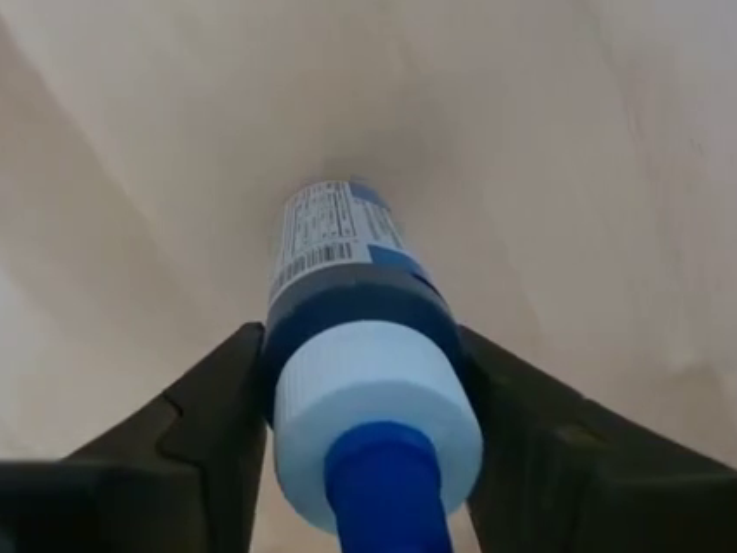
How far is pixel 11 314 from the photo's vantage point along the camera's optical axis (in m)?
0.164

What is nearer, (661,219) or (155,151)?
(155,151)

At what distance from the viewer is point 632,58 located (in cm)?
16.0

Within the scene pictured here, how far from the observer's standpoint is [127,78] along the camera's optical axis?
0.144 meters

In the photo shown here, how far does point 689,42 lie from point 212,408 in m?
0.159

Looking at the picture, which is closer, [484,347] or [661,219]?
[484,347]

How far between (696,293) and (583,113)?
7.1 centimetres

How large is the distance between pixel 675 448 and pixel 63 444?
0.186 m

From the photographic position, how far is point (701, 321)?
0.195 meters

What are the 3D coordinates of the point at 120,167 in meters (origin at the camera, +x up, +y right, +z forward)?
(0.031, -0.071, 0.152)

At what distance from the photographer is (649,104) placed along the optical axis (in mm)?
165

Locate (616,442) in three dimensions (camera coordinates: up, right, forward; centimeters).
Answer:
(-1.8, 2.7, 6.6)

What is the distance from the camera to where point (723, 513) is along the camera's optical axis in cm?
4.5

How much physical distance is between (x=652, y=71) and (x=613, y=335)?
0.080 meters

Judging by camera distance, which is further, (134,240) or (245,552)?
(134,240)

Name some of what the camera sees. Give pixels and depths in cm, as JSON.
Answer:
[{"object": "blue bottle", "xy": [349, 314], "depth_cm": 8.3}]

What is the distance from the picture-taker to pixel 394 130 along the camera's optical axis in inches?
6.25

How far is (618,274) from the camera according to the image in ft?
0.605
